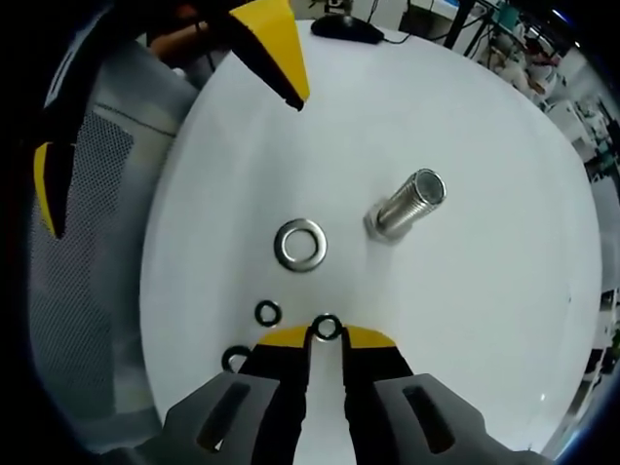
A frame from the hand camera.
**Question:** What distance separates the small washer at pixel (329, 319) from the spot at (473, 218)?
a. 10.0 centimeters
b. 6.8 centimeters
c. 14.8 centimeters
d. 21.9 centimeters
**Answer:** c.

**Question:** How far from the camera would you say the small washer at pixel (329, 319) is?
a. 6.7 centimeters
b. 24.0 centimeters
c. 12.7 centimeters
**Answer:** c.

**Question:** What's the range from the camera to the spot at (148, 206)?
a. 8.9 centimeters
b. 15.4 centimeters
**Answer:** b.

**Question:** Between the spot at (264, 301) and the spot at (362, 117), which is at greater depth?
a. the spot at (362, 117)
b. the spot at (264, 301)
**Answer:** a.

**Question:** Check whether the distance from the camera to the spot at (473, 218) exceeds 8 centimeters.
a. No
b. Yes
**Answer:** b.

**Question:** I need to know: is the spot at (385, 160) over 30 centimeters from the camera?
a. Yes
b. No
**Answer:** b.

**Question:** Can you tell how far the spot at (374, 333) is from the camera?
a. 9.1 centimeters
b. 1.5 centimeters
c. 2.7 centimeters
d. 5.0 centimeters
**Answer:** a.

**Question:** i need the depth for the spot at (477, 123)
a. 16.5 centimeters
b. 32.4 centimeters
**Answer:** a.

